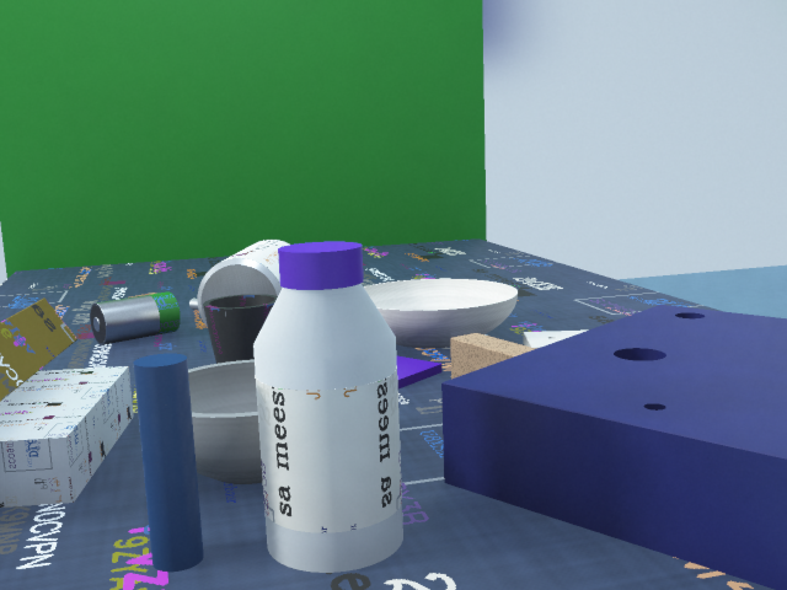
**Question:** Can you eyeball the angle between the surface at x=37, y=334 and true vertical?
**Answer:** Approx. 32°.

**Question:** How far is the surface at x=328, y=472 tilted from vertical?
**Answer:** Approx. 0°.

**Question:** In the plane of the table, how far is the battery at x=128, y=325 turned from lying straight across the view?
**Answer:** Approx. 40°.

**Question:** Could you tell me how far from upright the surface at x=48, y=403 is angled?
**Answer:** Approx. 90°.

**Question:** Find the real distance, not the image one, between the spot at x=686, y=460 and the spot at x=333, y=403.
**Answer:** Approx. 12.2 centimeters.

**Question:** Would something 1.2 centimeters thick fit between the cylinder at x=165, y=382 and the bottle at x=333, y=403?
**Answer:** Yes.

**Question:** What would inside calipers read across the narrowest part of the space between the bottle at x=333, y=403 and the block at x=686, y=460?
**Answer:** Approx. 4.0 centimeters.

